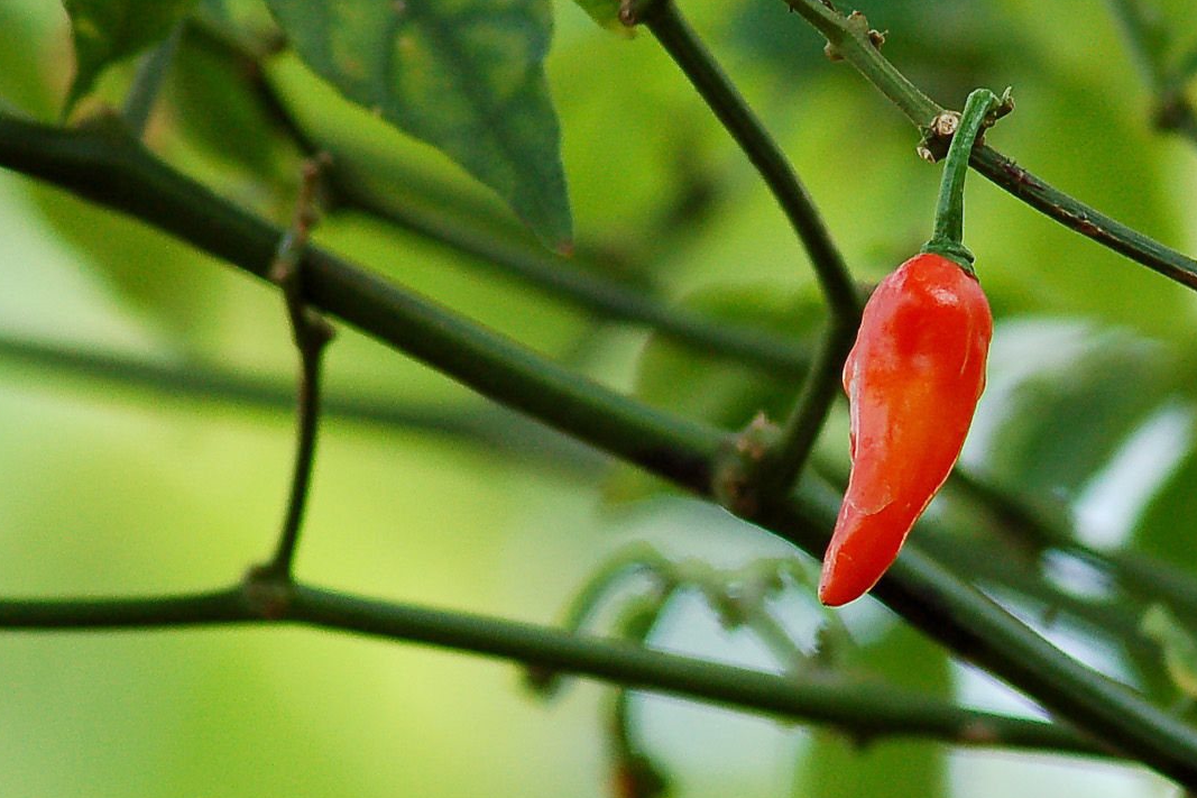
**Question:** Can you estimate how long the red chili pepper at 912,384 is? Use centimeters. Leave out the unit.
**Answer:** 3.8

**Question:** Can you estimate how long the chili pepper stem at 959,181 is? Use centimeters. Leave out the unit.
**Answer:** 1.2

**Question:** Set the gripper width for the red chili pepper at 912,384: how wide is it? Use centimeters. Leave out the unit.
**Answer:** 1.0

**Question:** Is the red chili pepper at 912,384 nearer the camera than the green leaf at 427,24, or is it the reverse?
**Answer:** red chili pepper

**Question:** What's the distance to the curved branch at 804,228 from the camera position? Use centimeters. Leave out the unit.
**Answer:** 22.3

